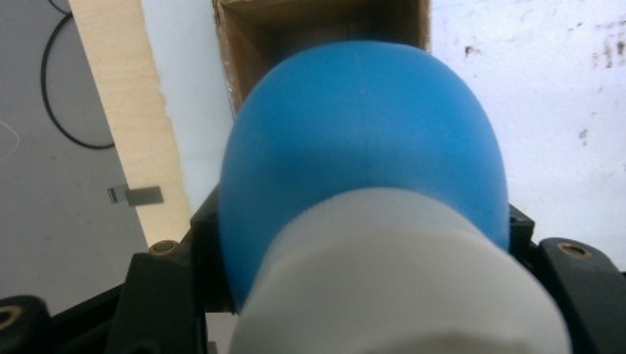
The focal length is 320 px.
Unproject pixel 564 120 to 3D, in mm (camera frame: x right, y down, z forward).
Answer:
(245, -56, 310)

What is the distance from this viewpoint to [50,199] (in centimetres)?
111.2

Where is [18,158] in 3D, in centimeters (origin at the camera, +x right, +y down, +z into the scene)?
(-99.6, -6.4, 107.4)

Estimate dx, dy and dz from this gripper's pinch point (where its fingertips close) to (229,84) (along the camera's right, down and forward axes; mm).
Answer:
(-52, -54, 48)

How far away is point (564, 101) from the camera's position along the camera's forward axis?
305mm

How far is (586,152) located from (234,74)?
0.351 m

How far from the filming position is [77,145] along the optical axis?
1.048 metres

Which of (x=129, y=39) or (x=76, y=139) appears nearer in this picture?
(x=129, y=39)

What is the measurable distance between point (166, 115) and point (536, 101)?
377 mm

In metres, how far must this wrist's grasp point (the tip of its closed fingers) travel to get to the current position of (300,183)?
0.038

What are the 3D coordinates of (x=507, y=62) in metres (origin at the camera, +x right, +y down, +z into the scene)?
(0.182, -0.108, 0.298)

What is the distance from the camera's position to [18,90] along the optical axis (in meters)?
1.008

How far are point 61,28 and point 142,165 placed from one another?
0.905 metres

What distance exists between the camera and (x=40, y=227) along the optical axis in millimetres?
1146

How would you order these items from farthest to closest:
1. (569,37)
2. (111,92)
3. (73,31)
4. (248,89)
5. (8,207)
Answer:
(8,207), (73,31), (111,92), (569,37), (248,89)

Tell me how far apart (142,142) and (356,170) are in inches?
13.97

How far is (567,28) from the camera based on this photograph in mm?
287

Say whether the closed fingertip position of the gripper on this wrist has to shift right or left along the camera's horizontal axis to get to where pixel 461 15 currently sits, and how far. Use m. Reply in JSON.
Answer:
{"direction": "right", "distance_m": 0.125}

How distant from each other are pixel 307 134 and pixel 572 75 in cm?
33.9

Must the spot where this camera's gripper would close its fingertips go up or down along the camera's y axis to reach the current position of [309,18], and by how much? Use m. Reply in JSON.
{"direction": "up", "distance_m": 0.121}

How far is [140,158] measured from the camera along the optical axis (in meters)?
0.370

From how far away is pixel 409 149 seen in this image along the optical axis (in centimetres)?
7.7

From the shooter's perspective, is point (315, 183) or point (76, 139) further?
point (76, 139)

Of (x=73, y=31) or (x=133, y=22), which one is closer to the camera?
(x=133, y=22)

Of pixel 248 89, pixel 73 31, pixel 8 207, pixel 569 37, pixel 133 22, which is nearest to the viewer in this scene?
pixel 248 89

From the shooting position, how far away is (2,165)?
1084 millimetres

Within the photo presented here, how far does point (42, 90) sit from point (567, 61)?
1.313 meters
